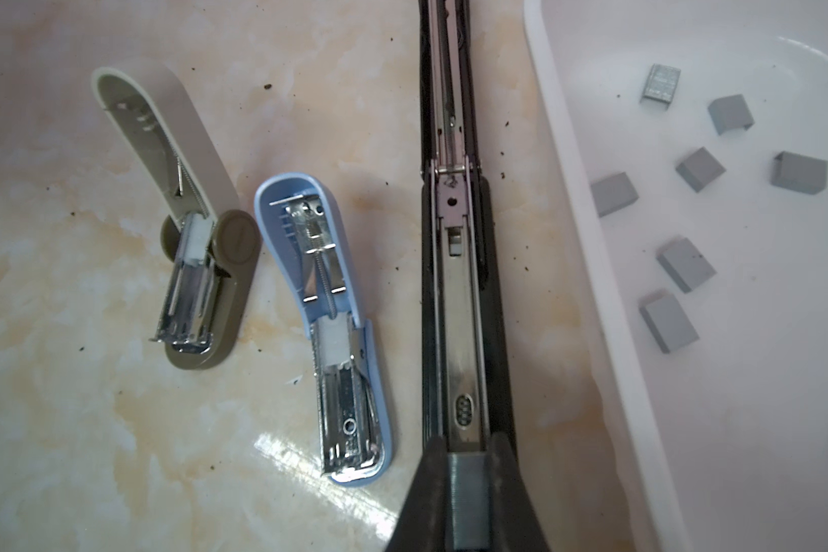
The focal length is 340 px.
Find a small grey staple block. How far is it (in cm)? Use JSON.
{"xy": [665, 316], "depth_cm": 13.3}
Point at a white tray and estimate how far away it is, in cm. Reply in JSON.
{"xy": [820, 314], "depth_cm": 13.2}
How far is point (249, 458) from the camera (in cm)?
14.0
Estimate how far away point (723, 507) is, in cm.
12.1
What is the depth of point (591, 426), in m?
0.13
